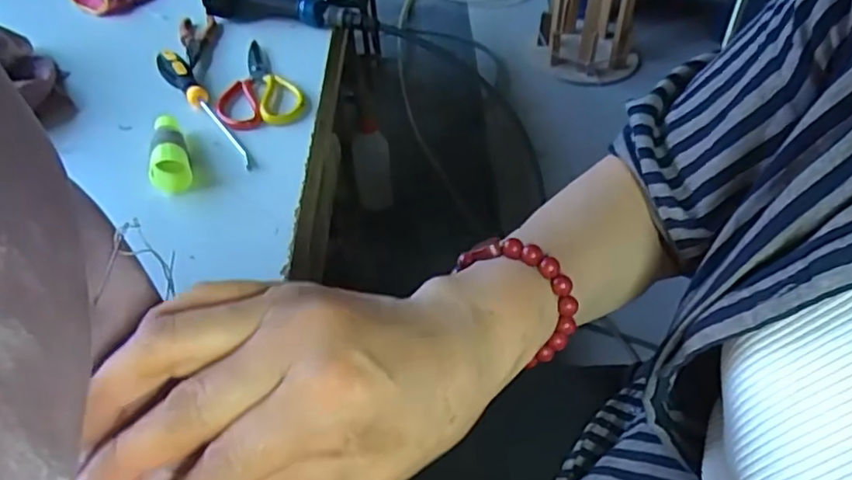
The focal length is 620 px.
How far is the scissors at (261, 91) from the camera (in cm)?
76.4
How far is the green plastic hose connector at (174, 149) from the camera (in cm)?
67.4
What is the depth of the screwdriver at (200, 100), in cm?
71.4
